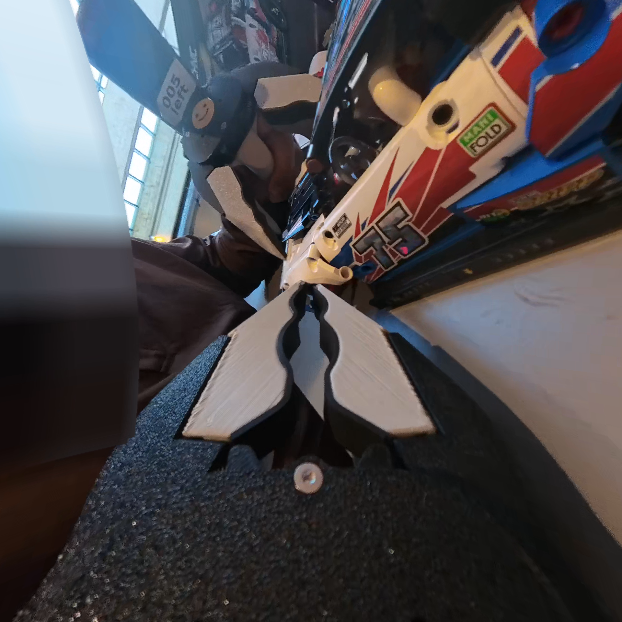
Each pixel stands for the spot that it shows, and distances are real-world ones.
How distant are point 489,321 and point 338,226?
69 mm

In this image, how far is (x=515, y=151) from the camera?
64mm

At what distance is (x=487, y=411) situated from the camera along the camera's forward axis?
0.084 meters

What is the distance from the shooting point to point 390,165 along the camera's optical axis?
8.5cm

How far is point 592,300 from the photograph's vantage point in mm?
67

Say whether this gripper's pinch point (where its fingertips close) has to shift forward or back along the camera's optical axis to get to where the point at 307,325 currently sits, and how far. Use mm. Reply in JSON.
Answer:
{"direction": "forward", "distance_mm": 107}

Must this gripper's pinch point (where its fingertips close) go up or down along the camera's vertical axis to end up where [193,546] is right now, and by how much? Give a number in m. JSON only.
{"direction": "down", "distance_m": 0.053}

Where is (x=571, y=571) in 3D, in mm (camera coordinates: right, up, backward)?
(59, -59, -59)

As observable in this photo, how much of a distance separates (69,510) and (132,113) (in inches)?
248.73

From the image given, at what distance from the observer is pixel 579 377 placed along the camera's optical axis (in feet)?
0.216

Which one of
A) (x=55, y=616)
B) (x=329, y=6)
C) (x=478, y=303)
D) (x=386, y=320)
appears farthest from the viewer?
(x=329, y=6)

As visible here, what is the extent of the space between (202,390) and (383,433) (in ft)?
0.165

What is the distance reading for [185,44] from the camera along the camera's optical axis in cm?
48.9

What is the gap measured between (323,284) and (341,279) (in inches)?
0.47

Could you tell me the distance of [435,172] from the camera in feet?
0.253

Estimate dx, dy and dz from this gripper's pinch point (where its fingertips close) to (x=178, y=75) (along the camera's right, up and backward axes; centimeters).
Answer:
(-10.1, 16.6, -4.7)

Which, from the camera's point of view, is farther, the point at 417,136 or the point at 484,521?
the point at 417,136

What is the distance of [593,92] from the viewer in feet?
0.151

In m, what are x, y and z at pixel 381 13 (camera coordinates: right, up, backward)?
(0.018, 0.075, -0.066)

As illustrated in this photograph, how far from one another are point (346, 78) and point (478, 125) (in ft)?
0.154

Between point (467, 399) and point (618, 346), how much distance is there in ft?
0.113

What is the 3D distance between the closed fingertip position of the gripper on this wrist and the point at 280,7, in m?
0.495

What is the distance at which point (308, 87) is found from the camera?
0.607 feet

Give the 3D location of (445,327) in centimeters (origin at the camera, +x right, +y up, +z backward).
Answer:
(5.5, -0.7, -10.7)

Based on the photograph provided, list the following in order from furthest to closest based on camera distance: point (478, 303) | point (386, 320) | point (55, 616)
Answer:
1. point (386, 320)
2. point (478, 303)
3. point (55, 616)

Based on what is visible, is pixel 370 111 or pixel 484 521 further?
pixel 370 111

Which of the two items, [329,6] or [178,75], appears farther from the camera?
[329,6]
